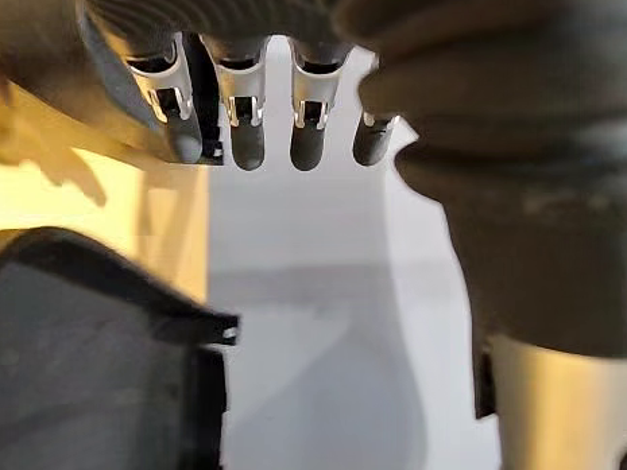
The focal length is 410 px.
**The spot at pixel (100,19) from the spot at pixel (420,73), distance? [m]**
0.075 m

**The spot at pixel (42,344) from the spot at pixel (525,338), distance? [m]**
0.132 m

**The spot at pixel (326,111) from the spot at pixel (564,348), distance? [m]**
0.121 m

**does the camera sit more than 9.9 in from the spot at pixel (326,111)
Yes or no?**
No

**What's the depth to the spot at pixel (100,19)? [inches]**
3.5 in

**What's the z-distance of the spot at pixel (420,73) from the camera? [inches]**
2.1 in

